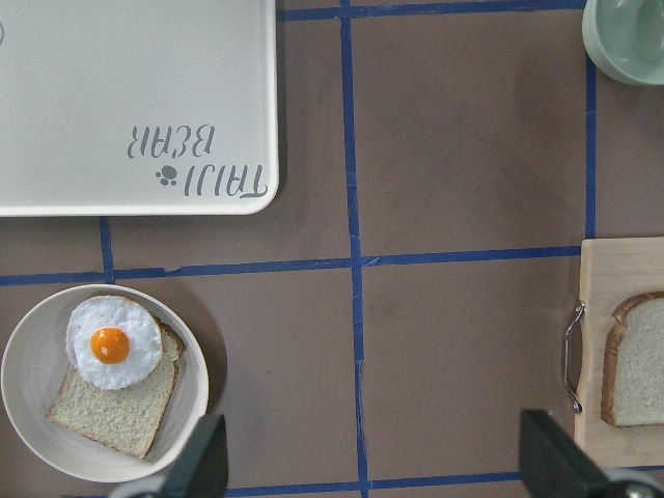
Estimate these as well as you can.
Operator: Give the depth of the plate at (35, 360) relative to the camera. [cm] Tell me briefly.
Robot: Maybe 47.4 cm.
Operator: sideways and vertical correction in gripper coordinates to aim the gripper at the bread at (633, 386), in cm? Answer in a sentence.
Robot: Shift 28.3 cm to the right and 10.7 cm down.
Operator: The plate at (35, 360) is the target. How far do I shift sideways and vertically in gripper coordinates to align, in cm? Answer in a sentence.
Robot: The alignment correction needed for the plate at (35, 360) in the gripper's own frame is 30.9 cm to the left and 8.1 cm down.
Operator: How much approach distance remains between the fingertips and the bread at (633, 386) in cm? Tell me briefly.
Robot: 30.4 cm or so.
